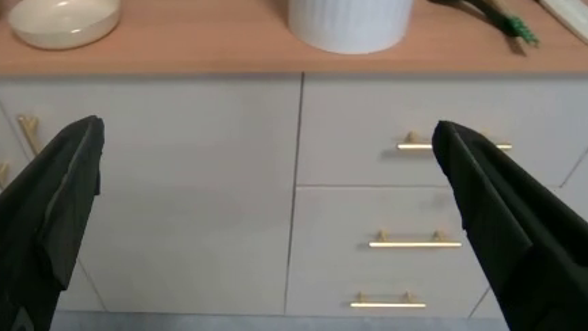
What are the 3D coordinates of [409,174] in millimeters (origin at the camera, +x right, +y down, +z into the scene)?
(159, 11, 645)

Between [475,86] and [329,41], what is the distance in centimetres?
18.4

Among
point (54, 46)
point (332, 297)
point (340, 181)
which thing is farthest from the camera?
point (332, 297)

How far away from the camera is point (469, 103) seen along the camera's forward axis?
1.826 ft

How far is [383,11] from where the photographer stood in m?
0.462

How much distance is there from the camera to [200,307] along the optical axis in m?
0.905

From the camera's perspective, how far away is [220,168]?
60.9 centimetres

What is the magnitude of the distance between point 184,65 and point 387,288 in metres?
0.607

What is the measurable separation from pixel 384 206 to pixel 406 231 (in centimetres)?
7.7

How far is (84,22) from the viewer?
0.522 meters

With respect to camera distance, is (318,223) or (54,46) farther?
(318,223)

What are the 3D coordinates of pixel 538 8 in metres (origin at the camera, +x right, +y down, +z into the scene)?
(0.302, -0.196, 0.579)

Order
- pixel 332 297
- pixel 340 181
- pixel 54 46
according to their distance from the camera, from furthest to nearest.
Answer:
1. pixel 332 297
2. pixel 340 181
3. pixel 54 46

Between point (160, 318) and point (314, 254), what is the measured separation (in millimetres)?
461

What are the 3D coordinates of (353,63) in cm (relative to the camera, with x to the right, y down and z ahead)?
(6.4, -11.2, 48.8)

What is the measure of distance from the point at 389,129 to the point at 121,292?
2.023 feet

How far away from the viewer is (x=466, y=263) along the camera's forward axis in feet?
2.739

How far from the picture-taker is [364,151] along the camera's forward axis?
1.982ft

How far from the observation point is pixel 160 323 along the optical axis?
1.004 meters

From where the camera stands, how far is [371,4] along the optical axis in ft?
1.488

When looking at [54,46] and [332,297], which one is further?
[332,297]

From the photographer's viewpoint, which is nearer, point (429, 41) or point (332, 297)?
point (429, 41)

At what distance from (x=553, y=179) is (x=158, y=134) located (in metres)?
0.557
